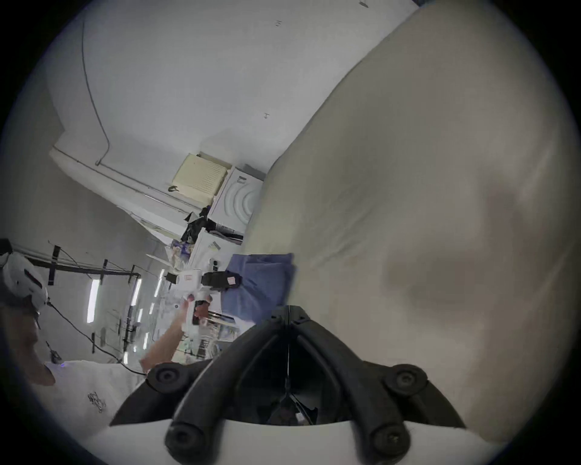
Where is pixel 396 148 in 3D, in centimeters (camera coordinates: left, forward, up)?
(-16.8, 21.8, 13.3)

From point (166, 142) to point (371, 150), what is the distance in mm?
2068

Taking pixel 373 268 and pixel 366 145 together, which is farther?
pixel 366 145

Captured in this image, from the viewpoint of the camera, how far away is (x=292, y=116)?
0.99 m

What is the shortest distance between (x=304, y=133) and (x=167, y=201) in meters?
1.92

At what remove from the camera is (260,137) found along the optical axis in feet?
4.05

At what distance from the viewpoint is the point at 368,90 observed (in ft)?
1.19

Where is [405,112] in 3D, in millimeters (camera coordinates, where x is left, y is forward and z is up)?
(-205, 211, 214)

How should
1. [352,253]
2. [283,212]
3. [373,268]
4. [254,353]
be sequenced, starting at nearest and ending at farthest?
1. [254,353]
2. [373,268]
3. [352,253]
4. [283,212]

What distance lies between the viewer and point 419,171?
0.17 meters

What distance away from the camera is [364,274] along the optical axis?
0.679ft

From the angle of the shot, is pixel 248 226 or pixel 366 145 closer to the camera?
pixel 366 145

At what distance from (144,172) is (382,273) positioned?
2784 mm

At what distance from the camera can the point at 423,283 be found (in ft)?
0.43

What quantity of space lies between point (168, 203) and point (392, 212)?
2.39 meters

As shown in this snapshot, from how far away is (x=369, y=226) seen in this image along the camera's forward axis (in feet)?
0.75

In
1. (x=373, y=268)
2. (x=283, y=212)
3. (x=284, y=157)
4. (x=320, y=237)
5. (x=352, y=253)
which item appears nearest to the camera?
(x=373, y=268)

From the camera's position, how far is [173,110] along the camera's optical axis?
3.302ft

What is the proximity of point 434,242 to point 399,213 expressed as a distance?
0.06m

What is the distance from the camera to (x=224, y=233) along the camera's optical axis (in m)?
1.38

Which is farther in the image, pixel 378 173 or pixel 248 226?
pixel 248 226

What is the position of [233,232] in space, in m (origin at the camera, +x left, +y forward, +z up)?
(0.467, 1.364, 0.005)

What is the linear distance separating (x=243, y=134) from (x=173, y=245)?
106.2 cm
